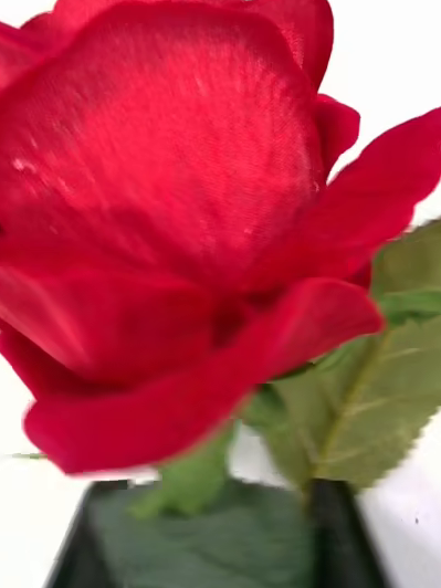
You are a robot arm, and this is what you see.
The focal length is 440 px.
Which is nearer in depth, pixel (x=375, y=460) or pixel (x=31, y=13)? Pixel (x=375, y=460).
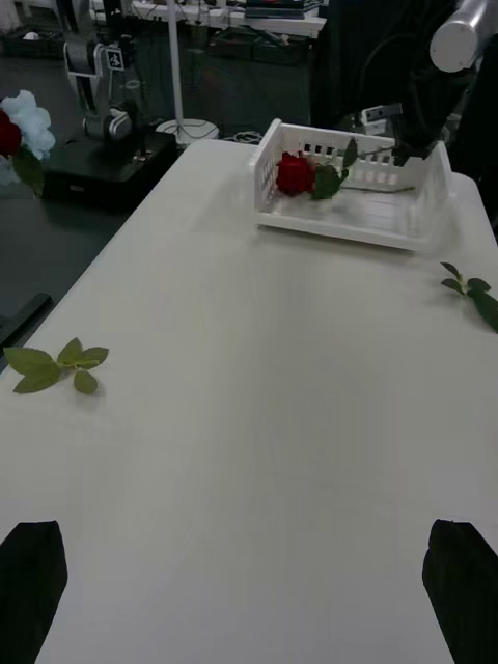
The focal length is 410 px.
Which is nearer in depth, pixel (x=98, y=139) or pixel (x=127, y=562)? Pixel (x=127, y=562).
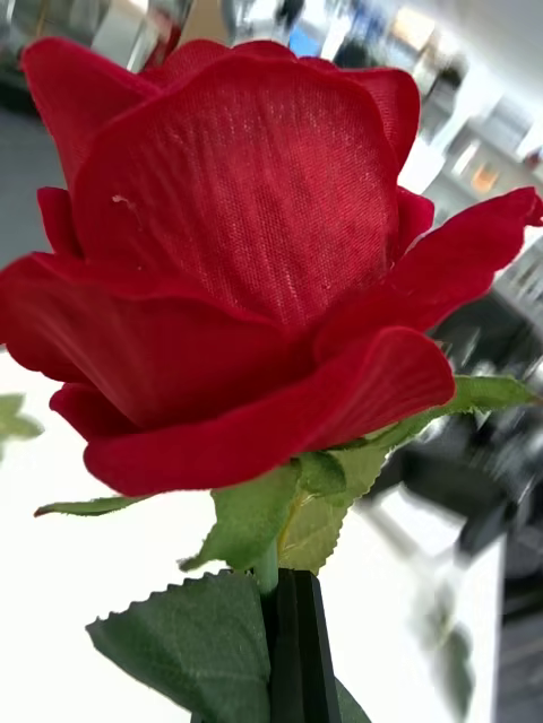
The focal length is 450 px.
Which is nearer in depth, pixel (x=525, y=86) or pixel (x=111, y=584)? Pixel (x=111, y=584).
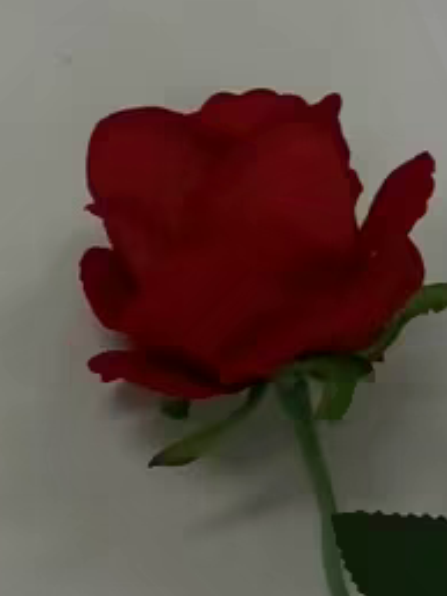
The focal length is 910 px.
Which is nearer in depth, pixel (x=441, y=226) or pixel (x=399, y=490)? Pixel (x=399, y=490).
